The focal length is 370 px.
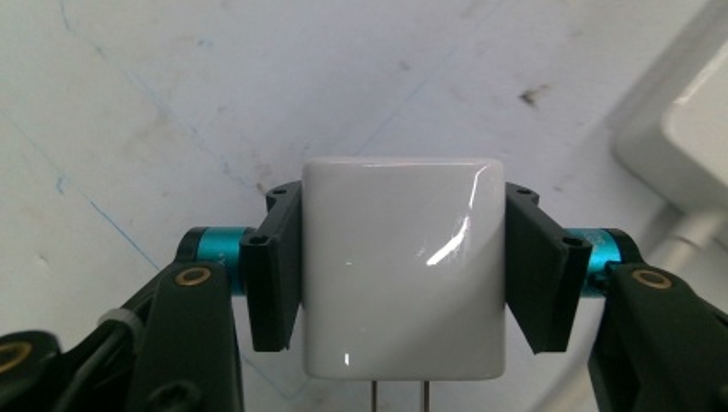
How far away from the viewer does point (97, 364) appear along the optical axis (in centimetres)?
5.9

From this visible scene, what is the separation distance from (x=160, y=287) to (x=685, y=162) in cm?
17.4

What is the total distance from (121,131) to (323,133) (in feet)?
0.311

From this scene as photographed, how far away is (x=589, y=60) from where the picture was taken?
17.0 centimetres

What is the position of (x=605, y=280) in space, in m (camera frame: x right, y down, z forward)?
(0.052, 0.016, 0.079)

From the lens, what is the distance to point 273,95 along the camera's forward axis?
172mm

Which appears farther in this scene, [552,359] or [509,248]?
[552,359]

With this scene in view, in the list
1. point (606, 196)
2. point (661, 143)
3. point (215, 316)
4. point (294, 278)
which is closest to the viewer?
point (215, 316)

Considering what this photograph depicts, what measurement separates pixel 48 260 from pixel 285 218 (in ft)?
0.482

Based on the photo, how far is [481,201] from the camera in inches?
3.64

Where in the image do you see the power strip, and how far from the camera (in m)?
(685, 129), 0.133 m

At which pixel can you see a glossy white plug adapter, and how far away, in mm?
(400, 265), 92 mm

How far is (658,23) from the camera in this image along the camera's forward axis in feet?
0.563

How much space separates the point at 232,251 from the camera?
0.084 meters

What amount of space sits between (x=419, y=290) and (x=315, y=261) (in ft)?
0.088

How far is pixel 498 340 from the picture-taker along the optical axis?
92mm

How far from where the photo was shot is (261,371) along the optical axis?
155mm

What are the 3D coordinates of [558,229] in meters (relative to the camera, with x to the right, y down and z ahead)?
(0.043, 0.005, 0.081)

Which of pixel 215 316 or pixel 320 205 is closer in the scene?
pixel 215 316
